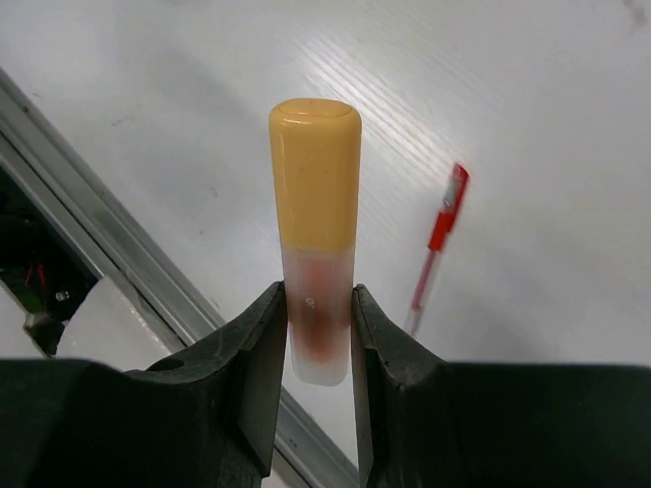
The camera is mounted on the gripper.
Which is the more faraway one, the spot at (356, 23) or the orange-capped highlighter located at (315, 193)? Use a full sentence. Given the spot at (356, 23) and the orange-capped highlighter located at (315, 193), the farther one from the lens is the spot at (356, 23).
Which is the more faraway one, the spot at (50, 151) or the spot at (370, 261)? Use a full sentence. Given the spot at (50, 151) and the spot at (370, 261), the farther one from the lens is the spot at (50, 151).
Which is the more faraway one, the spot at (362, 259) or the spot at (194, 249)? Use a full sentence. Given the spot at (362, 259) and the spot at (194, 249), the farther one from the lens is the spot at (194, 249).
Which is the more faraway one, the spot at (553, 173) or the spot at (126, 17)? Use a full sentence. Given the spot at (553, 173) and the spot at (126, 17), the farther one from the lens is the spot at (126, 17).
How far is the spot at (553, 173) from the orange-capped highlighter located at (315, 193)? Use a full sentence. The orange-capped highlighter located at (315, 193) lies at a distance from the spot at (553, 173) of about 23.4cm.
